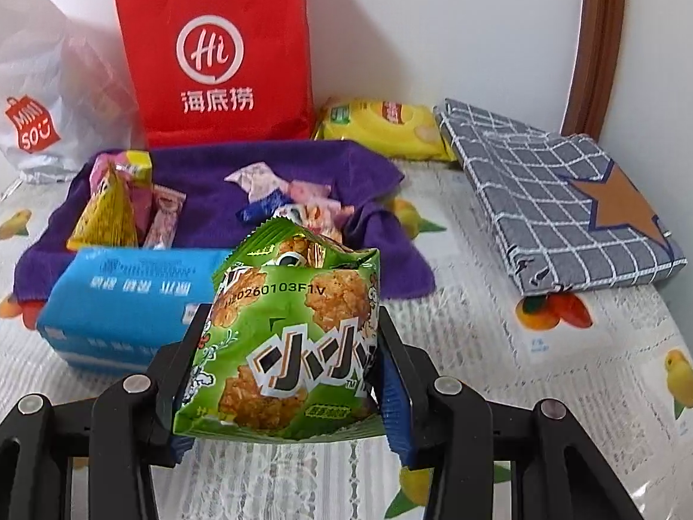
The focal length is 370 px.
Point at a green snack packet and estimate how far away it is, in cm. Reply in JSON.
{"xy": [290, 333], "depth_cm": 7.7}
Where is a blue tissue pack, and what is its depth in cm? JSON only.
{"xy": [117, 304], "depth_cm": 21.7}
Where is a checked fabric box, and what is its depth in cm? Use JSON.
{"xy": [572, 222], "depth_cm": 30.5}
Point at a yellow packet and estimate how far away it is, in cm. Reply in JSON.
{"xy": [390, 128], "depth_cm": 45.2}
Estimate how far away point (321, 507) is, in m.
0.159
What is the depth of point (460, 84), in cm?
49.7
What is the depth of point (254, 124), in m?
0.438
